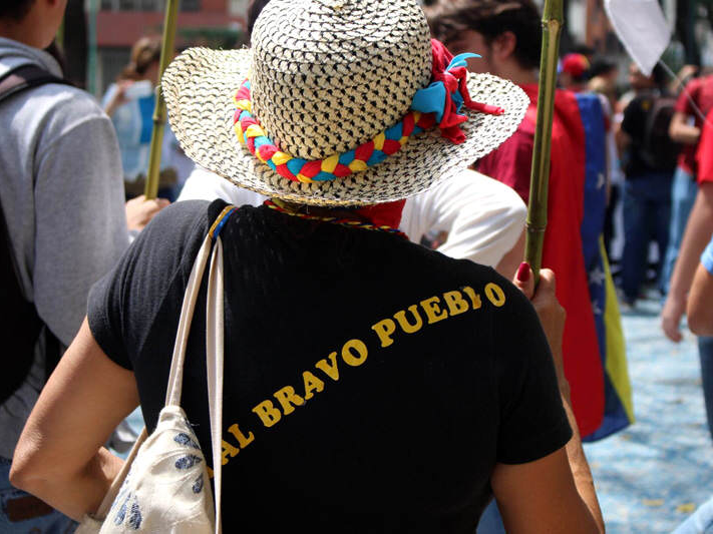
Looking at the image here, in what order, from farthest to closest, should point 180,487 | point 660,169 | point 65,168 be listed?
point 660,169, point 65,168, point 180,487

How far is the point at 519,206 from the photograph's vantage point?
228cm

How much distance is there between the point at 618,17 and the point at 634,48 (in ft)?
0.25

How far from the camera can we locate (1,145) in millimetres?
1963

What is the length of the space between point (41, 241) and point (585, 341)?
1789 mm

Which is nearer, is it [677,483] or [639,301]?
[677,483]

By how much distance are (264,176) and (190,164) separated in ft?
19.9

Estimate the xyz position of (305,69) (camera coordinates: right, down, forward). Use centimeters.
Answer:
(-7, -27, 122)

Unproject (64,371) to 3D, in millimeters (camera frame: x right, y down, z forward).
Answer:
(-470, 168, 1413)

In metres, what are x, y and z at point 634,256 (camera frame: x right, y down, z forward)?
(2.56, -0.09, 8.05)

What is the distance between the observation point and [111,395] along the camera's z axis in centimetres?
143

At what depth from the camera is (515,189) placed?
2744 mm

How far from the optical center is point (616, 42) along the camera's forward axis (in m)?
32.5

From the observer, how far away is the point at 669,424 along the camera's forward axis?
17.1 ft

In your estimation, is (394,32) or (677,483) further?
(677,483)

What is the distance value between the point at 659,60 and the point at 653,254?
30.2ft

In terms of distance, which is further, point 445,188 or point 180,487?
point 445,188

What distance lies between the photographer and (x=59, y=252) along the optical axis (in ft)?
6.48

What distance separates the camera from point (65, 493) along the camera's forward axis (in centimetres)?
153

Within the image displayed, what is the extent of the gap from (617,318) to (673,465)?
1.61 m

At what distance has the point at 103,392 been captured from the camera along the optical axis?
1.42 metres

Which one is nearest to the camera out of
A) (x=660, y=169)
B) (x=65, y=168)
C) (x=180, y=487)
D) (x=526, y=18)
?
(x=180, y=487)

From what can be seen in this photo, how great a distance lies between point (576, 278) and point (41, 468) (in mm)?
1945
